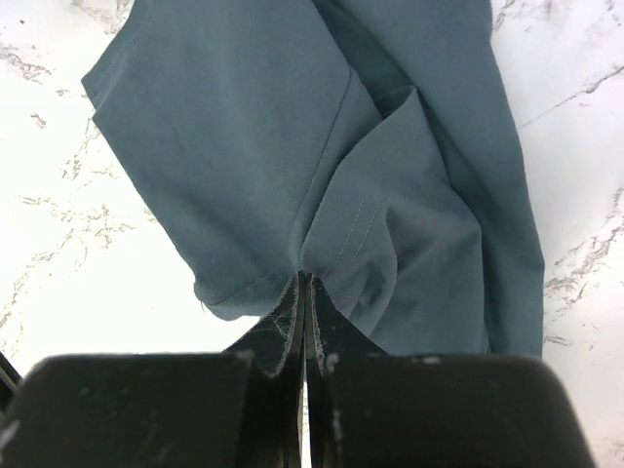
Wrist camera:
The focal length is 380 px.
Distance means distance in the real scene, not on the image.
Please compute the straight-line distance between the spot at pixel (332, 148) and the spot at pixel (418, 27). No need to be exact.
approx 3 inches
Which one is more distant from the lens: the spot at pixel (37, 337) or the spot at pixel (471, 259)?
The spot at pixel (37, 337) is further.
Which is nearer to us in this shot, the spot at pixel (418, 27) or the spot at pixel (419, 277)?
That would be the spot at pixel (418, 27).
